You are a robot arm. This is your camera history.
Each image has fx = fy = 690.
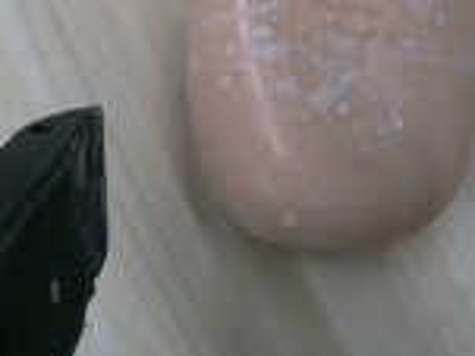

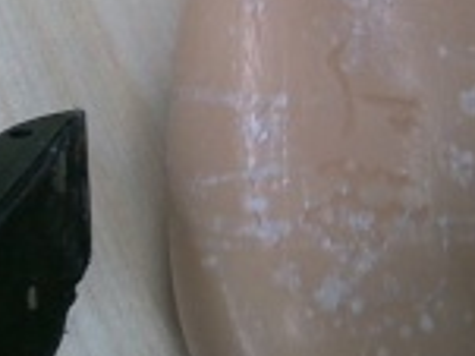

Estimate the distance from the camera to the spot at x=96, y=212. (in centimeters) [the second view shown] 12.7 centimetres
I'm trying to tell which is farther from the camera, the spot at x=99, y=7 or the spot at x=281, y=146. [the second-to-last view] the spot at x=99, y=7
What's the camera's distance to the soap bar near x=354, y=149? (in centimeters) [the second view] 10.1 centimetres
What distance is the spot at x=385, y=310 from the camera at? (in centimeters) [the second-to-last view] 14.8 centimetres
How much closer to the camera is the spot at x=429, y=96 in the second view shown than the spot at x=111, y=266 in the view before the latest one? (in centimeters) 4.5 centimetres
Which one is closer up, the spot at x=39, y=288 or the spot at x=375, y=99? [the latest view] the spot at x=39, y=288
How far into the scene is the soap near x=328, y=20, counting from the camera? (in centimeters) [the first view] 12.4 centimetres
